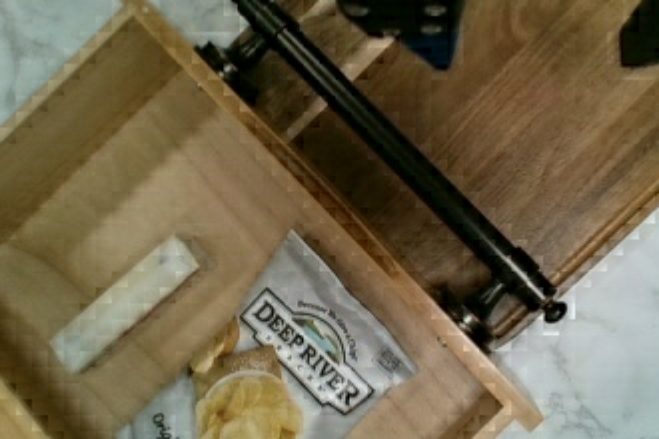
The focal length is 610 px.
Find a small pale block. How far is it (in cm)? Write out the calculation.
Location: (124, 304)
Endpoints: (59, 360), (188, 250)
Apparent span = √((188 - 59)² + (360 - 250)²) = 170 px
Actual span ≈ 11.6 cm
Depth = focal length · actual span / apparent span = 610 · 11.6 / 170 = 41.6 cm
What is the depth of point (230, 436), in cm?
39.9
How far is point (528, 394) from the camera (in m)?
0.45
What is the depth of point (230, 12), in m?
0.48
